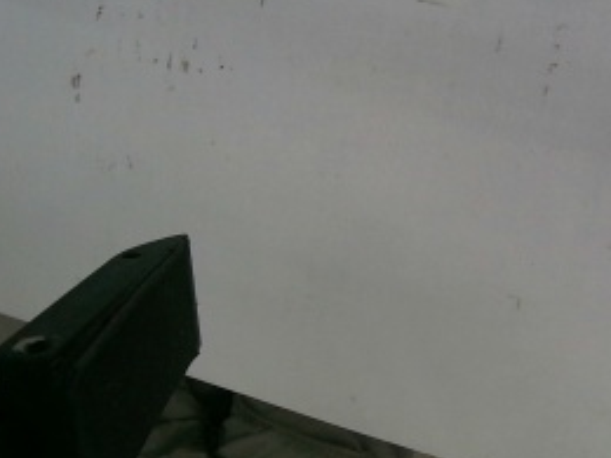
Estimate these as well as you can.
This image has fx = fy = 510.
Where along the depth axis is point x=348, y=146, counting from the camera? -> 27.1 cm.
From point x=348, y=146, how far is point x=459, y=402? -> 15.1 cm.
Estimate how far from the lens point x=325, y=315 is. -> 29.1 cm.
How far would I have to move to get from point x=325, y=315 to point x=259, y=243 in a straight line? -> 5.6 cm.
For this image, determine the depth of point x=520, y=442. -> 26.1 cm.
For this image, determine the depth of point x=370, y=322. -> 28.2 cm.
what depth is point x=459, y=402 at -> 27.0 cm.
